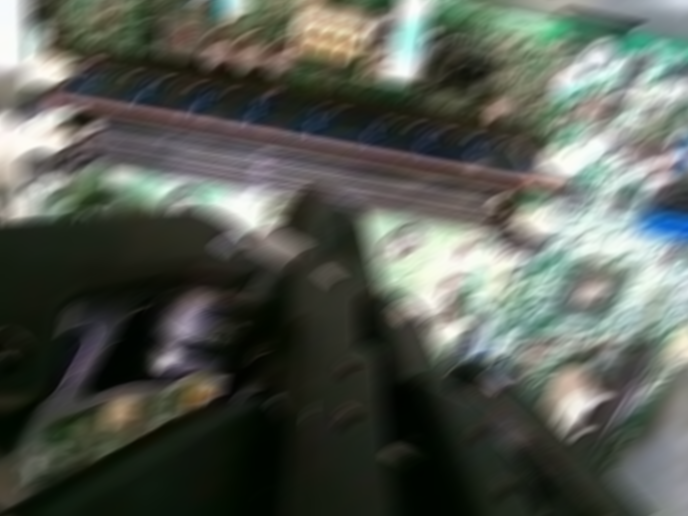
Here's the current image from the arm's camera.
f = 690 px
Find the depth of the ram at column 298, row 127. 182 mm
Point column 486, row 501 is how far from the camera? 78 mm
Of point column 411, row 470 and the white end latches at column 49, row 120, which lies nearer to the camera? Point column 411, row 470
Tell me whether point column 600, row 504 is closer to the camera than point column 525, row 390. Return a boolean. True
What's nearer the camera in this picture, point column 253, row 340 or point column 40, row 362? Point column 40, row 362
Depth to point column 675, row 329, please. 265 mm
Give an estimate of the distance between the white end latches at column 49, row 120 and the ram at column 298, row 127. 75 mm
